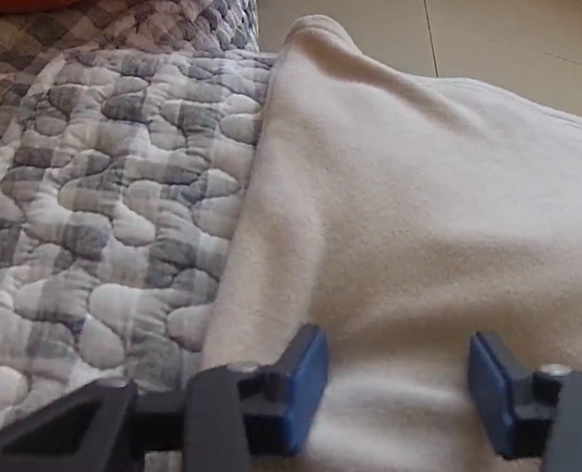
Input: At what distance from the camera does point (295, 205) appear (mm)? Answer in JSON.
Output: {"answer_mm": 189}
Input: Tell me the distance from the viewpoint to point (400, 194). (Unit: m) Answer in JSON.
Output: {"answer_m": 0.196}
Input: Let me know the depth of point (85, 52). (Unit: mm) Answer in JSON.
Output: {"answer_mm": 256}
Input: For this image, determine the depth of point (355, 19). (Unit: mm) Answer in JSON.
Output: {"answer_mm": 1287}
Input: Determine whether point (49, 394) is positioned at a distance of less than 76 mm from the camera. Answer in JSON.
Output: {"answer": false}
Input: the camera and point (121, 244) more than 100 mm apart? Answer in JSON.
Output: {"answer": true}
